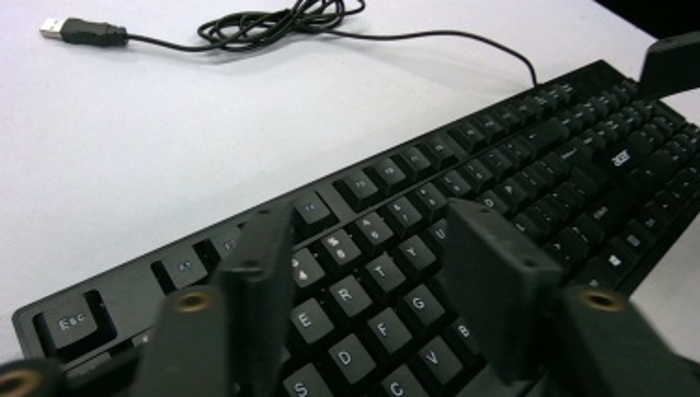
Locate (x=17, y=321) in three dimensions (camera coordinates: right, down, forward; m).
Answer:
(-0.105, 0.039, 0.123)

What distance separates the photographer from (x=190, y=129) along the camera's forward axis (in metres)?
0.216

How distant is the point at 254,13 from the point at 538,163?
207mm

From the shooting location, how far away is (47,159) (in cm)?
18.2

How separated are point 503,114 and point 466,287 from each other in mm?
193

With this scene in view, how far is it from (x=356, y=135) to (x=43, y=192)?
0.161 meters

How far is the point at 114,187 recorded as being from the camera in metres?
0.182

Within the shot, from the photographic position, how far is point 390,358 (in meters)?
0.145

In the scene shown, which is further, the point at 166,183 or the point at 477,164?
the point at 477,164

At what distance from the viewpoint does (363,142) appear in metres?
0.242

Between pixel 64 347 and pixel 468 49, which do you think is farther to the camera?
pixel 468 49

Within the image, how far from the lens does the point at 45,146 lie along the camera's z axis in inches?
7.33

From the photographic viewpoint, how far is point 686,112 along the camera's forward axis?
1.207 feet

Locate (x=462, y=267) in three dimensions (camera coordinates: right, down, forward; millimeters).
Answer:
(26, 16, 93)

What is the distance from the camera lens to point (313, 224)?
0.169 meters

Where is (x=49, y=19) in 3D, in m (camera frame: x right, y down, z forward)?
(-0.180, -0.107, 0.235)

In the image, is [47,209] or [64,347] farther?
[47,209]

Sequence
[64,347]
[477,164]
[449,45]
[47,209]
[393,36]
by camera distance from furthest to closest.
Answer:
[449,45], [393,36], [477,164], [47,209], [64,347]

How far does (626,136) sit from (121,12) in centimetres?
35.5

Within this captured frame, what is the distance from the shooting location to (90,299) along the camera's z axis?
0.132 metres

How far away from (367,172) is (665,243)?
6.88 inches

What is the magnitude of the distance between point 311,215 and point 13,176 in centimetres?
13.4

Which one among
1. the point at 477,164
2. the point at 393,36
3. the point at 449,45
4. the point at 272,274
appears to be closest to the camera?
the point at 272,274
